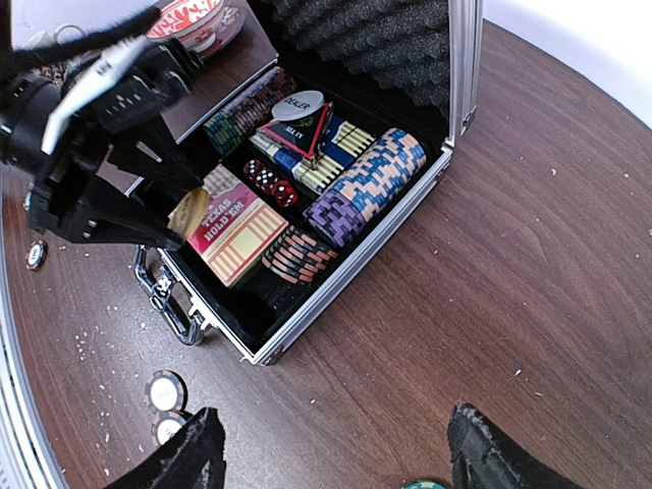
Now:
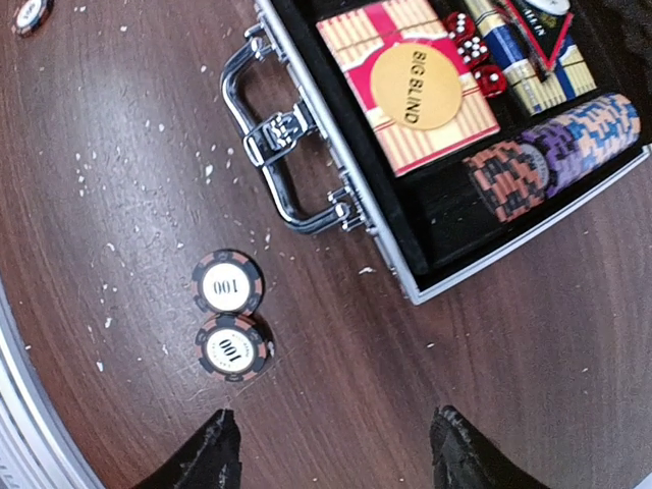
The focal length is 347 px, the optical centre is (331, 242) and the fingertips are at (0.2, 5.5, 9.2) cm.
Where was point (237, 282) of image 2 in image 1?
[169, 389]
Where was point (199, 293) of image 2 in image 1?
[150, 403]
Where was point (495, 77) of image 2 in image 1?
[282, 188]
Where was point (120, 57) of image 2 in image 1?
[88, 272]
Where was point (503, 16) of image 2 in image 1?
[275, 144]
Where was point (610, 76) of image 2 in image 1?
[378, 122]
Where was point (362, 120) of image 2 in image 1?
[200, 260]
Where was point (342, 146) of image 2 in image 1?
[186, 282]
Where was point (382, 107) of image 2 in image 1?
[208, 248]
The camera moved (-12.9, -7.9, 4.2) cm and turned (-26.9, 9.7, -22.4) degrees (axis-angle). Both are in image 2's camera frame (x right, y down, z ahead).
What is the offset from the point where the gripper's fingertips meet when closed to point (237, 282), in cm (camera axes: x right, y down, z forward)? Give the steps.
Same point in image 1: (169, 389)
Lens distortion: too large to triangulate
Estimated depth: about 18.0 cm
Right of the camera = (x - centre x) * depth / focal length = (237 - 331) * 18.0 / 347 = -4.9 cm
Down from the camera = (y - centre y) * depth / focal length = (282 - 242) * 18.0 / 347 = 2.1 cm
From the fingertips = (right, down, depth) - fingertips = (-4.9, 2.1, 18.0) - (0.2, 5.5, 9.2) = (-5.1, -3.4, 8.8) cm
If I closed now, would that point be between the fingertips? no
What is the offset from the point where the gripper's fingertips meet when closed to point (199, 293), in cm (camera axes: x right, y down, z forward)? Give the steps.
Same point in image 1: (150, 403)
Lens distortion: too large to triangulate
Estimated depth: about 17.8 cm
Right of the camera: about -7.2 cm
Down from the camera: about 2.8 cm
From the fingertips = (right, down, depth) - fingertips = (-7.2, 2.8, 17.8) - (0.2, 5.5, 9.2) = (-7.4, -2.7, 8.6) cm
If I closed now, would that point be between the fingertips? no
